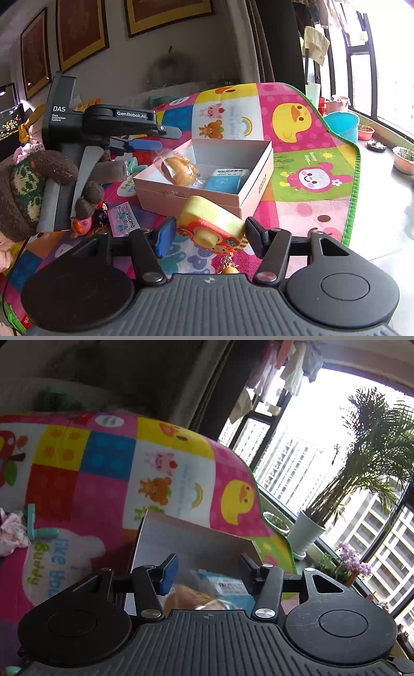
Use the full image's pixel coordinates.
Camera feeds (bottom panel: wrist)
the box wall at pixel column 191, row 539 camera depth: 32cm
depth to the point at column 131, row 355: 75cm
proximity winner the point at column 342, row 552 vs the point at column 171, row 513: the point at column 171, row 513
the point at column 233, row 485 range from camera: 49cm
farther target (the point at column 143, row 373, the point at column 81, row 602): the point at column 143, row 373
